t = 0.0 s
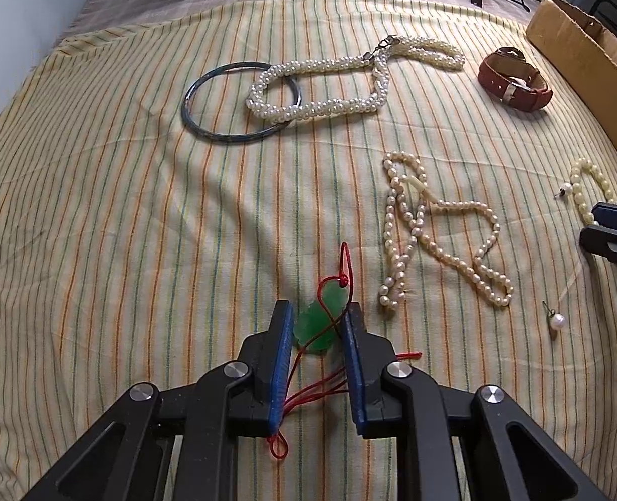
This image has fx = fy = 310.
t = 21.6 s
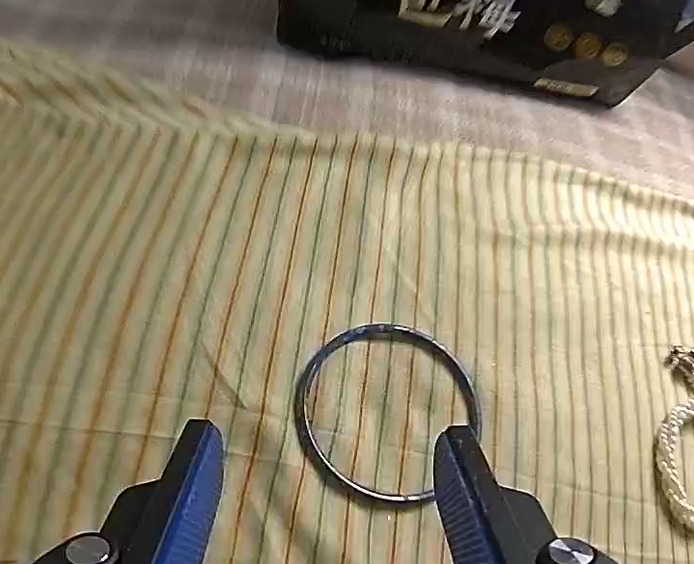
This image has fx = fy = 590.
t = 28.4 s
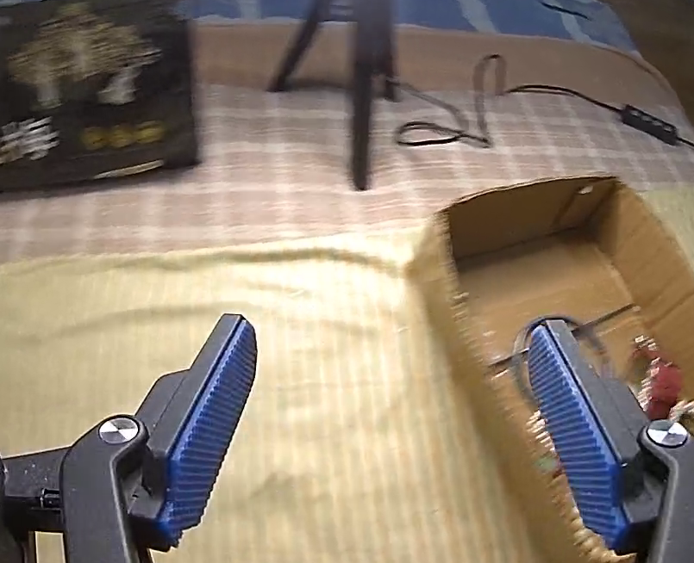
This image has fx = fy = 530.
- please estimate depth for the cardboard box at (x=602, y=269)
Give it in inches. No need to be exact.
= 15
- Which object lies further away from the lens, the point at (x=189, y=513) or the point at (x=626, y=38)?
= point at (x=626, y=38)
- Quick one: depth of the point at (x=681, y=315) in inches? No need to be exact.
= 13
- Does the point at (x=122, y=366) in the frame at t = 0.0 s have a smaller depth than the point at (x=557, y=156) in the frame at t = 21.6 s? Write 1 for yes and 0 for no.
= 1
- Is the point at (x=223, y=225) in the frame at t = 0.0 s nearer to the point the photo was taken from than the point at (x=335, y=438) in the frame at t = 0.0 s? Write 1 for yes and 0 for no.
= 0
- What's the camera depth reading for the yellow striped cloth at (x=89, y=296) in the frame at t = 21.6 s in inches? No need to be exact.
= 8
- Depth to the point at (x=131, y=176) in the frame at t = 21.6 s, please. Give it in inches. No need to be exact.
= 9
